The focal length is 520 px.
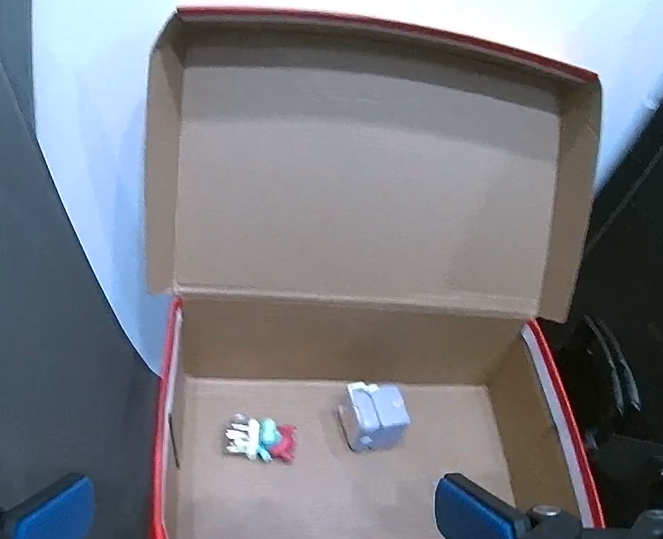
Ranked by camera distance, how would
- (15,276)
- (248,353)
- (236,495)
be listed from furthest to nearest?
(248,353) > (236,495) > (15,276)

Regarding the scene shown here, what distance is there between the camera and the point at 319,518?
0.40m

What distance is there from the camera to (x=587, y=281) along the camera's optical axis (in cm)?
50.2

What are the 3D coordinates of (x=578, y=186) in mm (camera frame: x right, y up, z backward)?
(211, 77, -410)

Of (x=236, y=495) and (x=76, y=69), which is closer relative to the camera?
(x=76, y=69)

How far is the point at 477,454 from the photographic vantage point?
46.8 centimetres

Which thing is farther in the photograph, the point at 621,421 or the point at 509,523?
the point at 621,421

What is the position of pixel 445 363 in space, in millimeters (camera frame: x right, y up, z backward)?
(111, -88, -493)

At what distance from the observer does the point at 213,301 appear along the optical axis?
400 millimetres

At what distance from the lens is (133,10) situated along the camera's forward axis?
33.6cm

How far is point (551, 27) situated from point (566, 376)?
326mm

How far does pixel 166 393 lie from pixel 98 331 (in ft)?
0.23

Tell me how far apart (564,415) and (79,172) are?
462 mm

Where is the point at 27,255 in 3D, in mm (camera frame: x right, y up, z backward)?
(-165, 13, -253)

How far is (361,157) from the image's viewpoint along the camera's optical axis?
15.42 inches

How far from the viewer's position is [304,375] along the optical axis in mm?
481

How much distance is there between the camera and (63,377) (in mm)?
279

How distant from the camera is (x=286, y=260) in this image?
402 mm

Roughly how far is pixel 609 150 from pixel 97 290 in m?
0.47

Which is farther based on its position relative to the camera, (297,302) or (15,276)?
(297,302)

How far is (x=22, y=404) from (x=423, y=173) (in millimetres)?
323

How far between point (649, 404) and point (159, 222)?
0.44m

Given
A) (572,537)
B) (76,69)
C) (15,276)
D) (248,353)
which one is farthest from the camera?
(248,353)
